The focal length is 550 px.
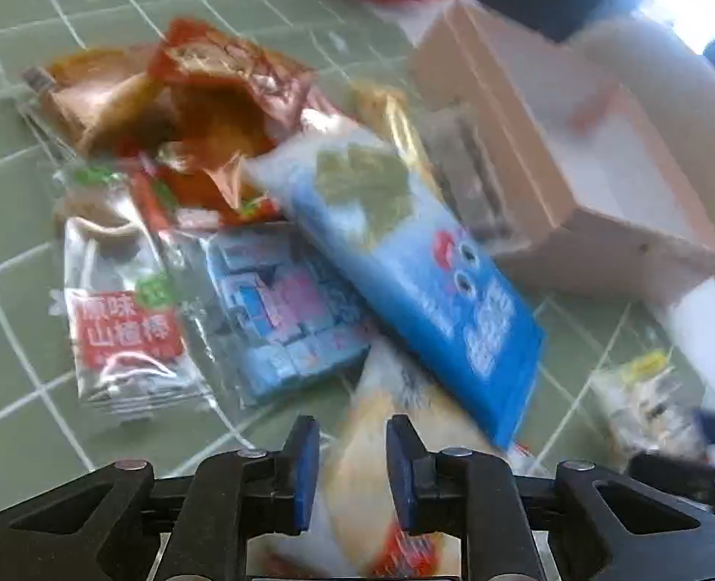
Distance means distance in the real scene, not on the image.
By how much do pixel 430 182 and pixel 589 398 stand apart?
5.84 inches

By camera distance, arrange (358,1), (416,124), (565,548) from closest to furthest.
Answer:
(565,548) → (416,124) → (358,1)

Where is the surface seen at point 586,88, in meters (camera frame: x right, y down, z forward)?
(0.208, -0.183, 0.450)

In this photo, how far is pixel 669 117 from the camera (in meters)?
0.710

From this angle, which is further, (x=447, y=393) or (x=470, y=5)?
(x=470, y=5)

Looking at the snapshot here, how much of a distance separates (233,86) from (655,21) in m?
0.800

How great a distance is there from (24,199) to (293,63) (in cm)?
14.9

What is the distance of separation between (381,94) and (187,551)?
0.291 metres

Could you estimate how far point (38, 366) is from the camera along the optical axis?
0.542 ft

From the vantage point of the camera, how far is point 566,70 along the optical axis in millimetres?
426

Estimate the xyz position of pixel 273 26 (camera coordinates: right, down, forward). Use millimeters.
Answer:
(-56, -177, 339)

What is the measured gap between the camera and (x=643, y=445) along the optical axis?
0.233 meters

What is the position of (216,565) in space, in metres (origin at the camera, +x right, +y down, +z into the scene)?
(-0.018, 0.035, 0.062)

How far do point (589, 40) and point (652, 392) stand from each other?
2.296ft

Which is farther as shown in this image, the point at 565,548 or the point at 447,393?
the point at 447,393

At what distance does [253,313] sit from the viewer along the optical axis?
8.06 inches

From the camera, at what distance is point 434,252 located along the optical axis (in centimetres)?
24.0

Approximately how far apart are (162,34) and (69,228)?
0.153 metres

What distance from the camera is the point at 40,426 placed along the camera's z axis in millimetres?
156

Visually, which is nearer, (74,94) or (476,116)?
(74,94)

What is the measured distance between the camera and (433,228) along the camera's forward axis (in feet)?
0.816

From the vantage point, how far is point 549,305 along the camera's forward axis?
1.029 feet

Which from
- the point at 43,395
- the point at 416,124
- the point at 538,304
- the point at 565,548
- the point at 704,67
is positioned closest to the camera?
the point at 565,548
